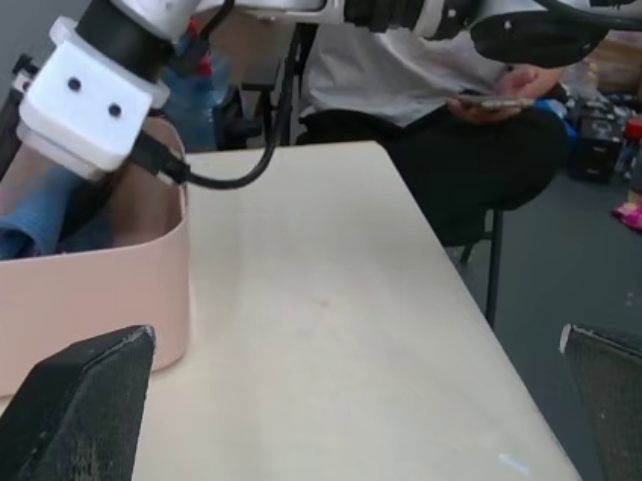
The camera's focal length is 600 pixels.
depth check: point <333, 263> vs point <332, 451>, which is farther
=> Point <333, 263> is more distant.
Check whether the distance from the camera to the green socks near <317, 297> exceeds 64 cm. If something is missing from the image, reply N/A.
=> N/A
If I drew a straight line from the person near <427, 105> to point <415, 76>, how long would it be? If something is missing from the image, reply N/A.
=> 4.9 cm or so.
Quick one: depth of point <111, 416>?
=> Approximately 7.6 cm.
